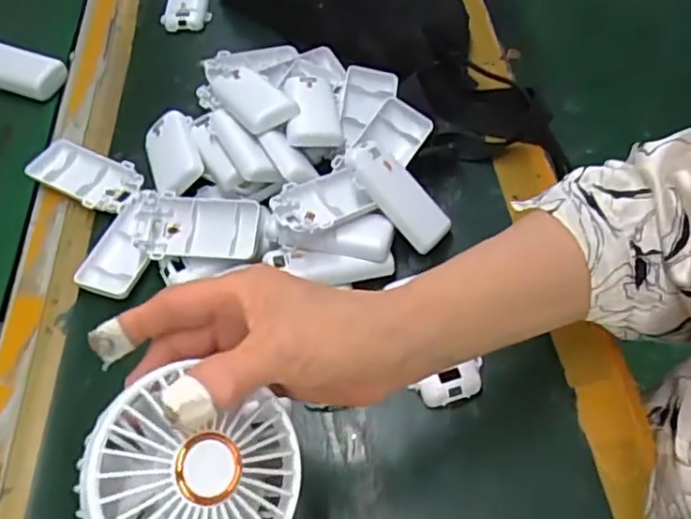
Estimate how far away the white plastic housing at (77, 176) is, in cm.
53.2
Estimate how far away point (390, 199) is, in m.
0.466
